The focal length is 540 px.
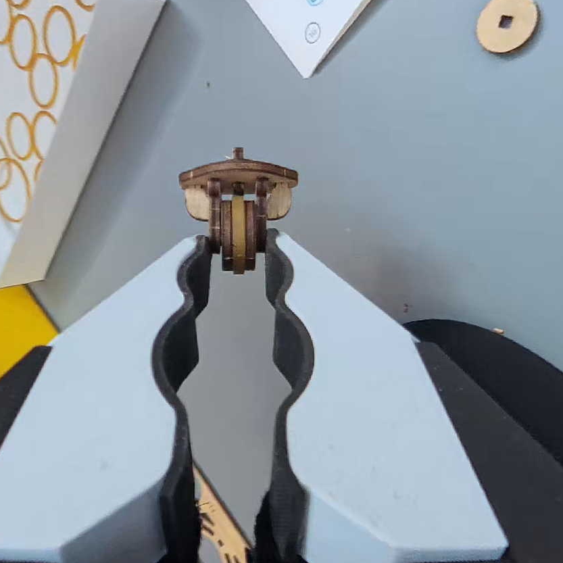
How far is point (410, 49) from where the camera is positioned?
17.0 centimetres

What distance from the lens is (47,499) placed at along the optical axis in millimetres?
67

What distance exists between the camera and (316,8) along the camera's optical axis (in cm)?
18.2

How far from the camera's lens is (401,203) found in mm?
181

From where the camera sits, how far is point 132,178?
0.257 meters

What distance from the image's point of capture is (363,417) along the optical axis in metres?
0.082

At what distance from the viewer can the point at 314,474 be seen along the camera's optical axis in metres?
0.072

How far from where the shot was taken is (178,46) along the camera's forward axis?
225 mm

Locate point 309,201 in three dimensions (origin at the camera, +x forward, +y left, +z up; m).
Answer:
(0.201, -0.009, 0.029)

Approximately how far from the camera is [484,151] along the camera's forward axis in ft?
0.535
